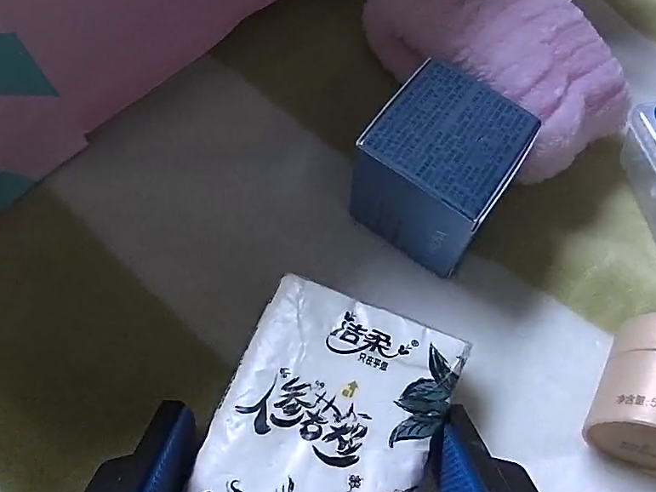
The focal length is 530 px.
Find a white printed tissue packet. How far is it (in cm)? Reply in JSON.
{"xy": [310, 466], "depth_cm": 10.1}
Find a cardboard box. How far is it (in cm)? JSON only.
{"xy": [447, 143], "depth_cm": 11.7}
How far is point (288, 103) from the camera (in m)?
0.155
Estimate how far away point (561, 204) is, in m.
0.143
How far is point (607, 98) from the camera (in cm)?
13.1
